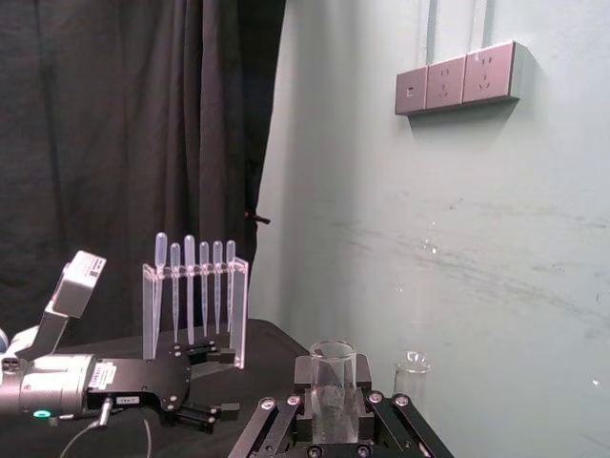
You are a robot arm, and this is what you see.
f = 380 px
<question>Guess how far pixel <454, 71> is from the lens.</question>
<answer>~704 millimetres</answer>
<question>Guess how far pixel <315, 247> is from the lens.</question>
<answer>~1194 millimetres</answer>
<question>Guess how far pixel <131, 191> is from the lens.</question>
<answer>~1114 millimetres</answer>
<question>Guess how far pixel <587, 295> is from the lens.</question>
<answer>~566 millimetres</answer>
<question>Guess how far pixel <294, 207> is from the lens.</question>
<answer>~1293 millimetres</answer>
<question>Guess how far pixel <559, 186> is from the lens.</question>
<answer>~592 millimetres</answer>
